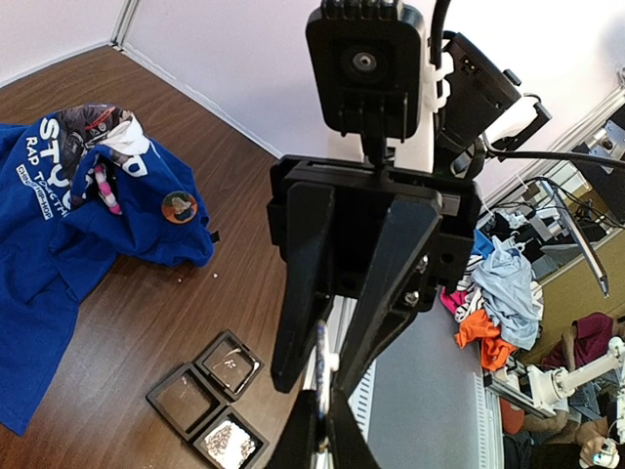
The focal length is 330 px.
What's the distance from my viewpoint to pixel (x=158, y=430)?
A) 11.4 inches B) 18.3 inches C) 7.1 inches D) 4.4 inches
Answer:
A
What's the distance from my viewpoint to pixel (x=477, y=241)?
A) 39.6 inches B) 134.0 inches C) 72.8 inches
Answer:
A
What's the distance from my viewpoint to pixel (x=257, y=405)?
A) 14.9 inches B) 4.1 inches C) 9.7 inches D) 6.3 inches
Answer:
A
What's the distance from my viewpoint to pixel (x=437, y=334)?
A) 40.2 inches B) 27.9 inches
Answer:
B
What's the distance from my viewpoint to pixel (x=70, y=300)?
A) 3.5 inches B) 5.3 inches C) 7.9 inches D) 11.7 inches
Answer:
D
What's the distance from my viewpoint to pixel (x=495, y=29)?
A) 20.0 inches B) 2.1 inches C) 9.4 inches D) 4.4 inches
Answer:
A
